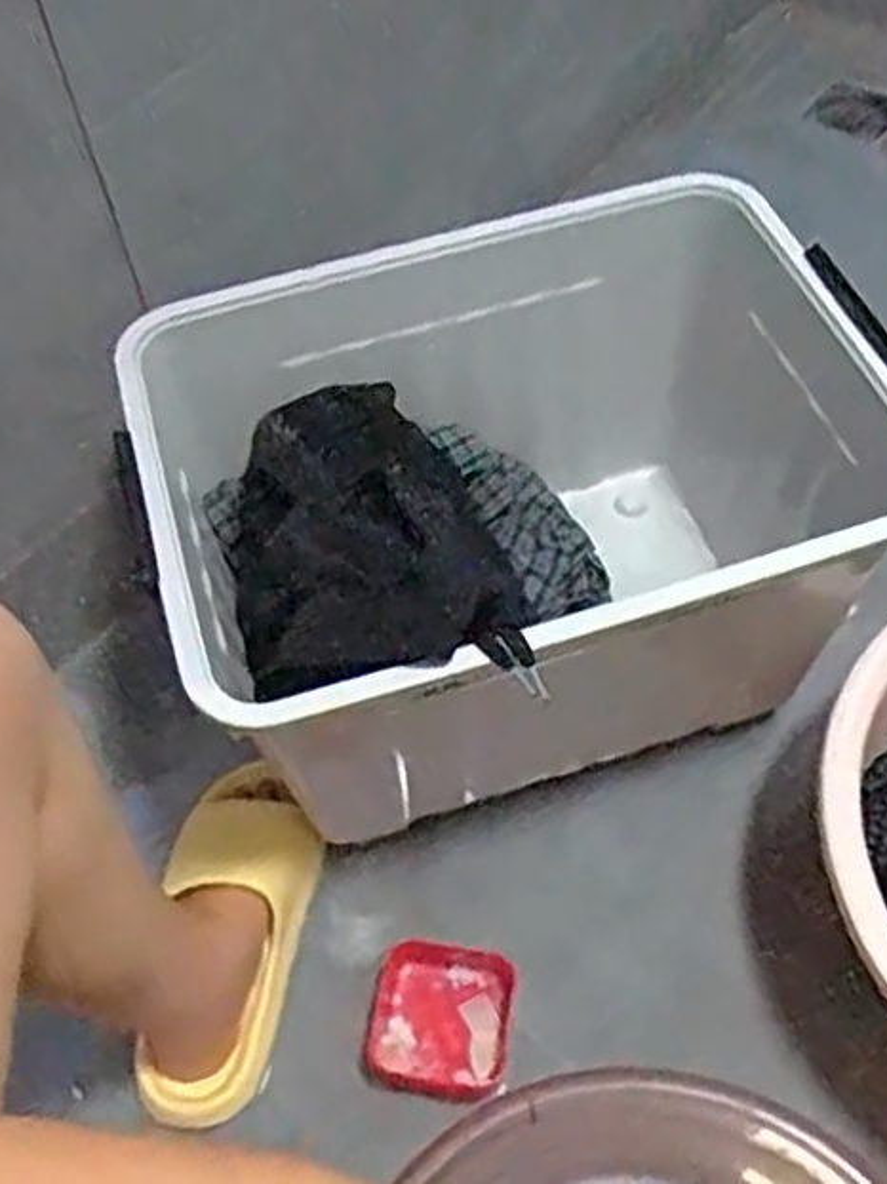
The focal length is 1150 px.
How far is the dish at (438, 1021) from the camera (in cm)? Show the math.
Opposite edges: (455, 943), (427, 1097)
Actual span ≈ 10.5 cm
Span in pixels = sqrt((455 - 427)^2 + (1097 - 943)^2) = 157 px
Distance = focal length * actual span / span in pixels = 1150 * 10.5 / 157 = 76.9 cm
